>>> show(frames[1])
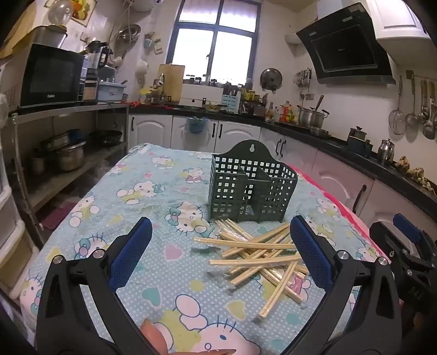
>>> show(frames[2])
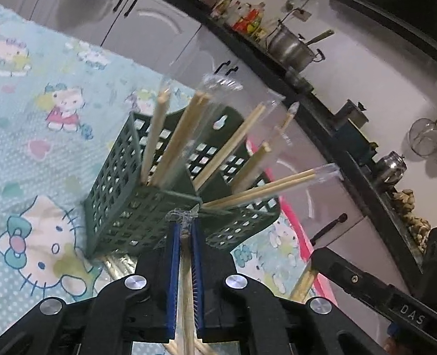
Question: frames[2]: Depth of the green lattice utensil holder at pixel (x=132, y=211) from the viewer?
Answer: around 20.1 centimeters

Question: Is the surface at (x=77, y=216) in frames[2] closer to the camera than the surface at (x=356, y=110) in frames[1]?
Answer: yep

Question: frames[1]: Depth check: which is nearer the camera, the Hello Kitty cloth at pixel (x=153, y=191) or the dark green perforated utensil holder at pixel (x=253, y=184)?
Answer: the dark green perforated utensil holder

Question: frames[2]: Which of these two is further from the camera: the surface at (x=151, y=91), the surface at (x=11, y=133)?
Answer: the surface at (x=151, y=91)

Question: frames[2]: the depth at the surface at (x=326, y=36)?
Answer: around 96.7 centimeters

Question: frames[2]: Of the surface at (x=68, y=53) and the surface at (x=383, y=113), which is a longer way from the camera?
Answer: the surface at (x=383, y=113)

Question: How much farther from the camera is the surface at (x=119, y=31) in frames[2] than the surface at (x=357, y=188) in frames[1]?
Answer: 63.4 centimeters

